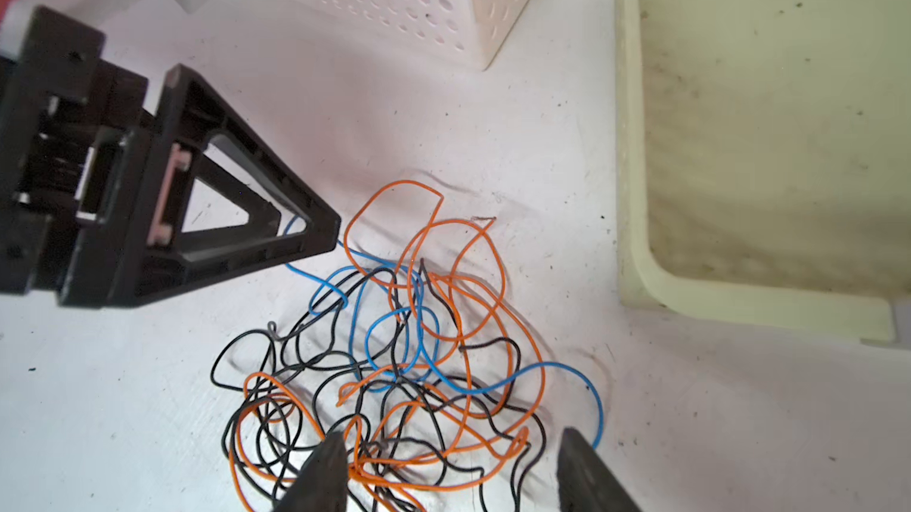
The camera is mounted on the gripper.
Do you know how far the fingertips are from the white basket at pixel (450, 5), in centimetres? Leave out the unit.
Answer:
19.9
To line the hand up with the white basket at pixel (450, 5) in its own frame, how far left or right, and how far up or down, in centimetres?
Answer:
right: 0.6, up: 8.8
